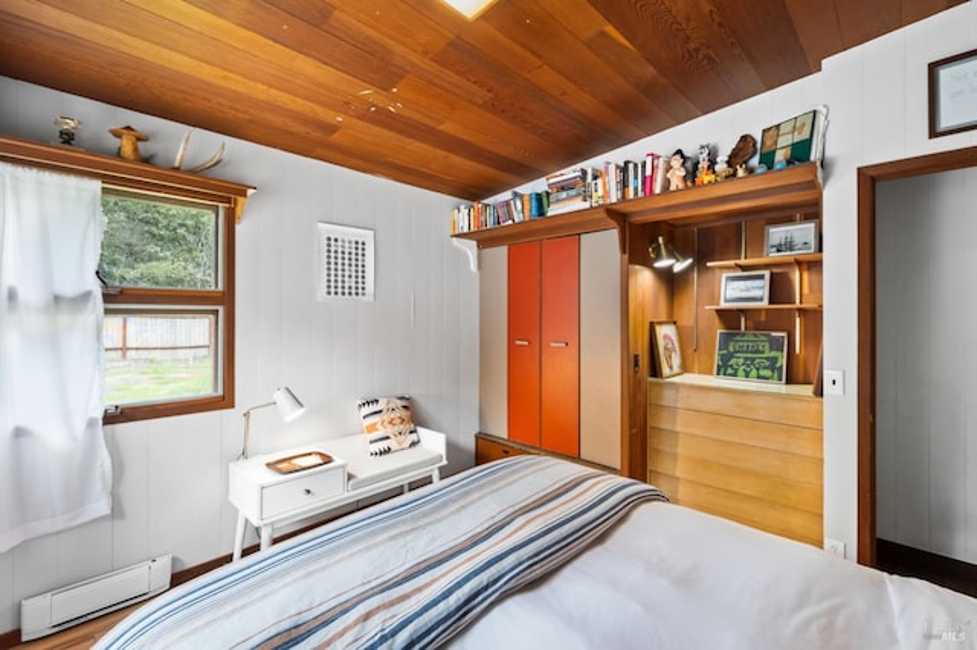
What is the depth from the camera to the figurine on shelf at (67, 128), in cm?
178.5
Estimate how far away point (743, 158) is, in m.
2.092
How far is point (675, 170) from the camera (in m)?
2.238
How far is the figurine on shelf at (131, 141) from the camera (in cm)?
190.5
